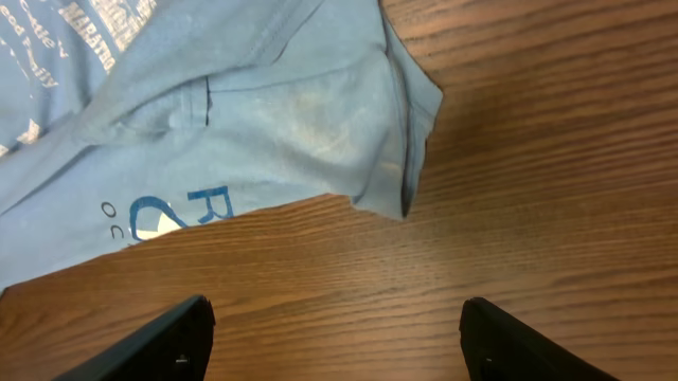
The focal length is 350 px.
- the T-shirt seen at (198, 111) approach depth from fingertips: 156 millimeters
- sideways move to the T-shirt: left by 92 millimeters
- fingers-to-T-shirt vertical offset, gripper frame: up by 23 millimeters
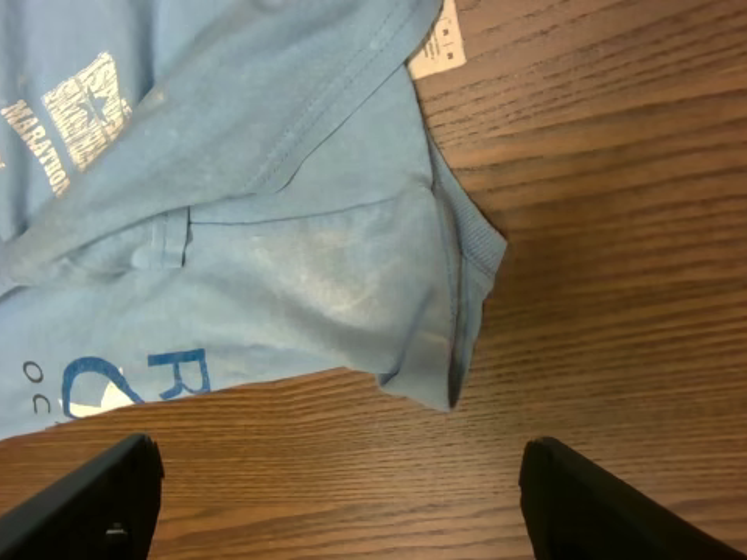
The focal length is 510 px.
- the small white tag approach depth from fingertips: 140 millimeters
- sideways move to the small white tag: right by 38 millimeters
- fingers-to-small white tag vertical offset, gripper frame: up by 68 millimeters
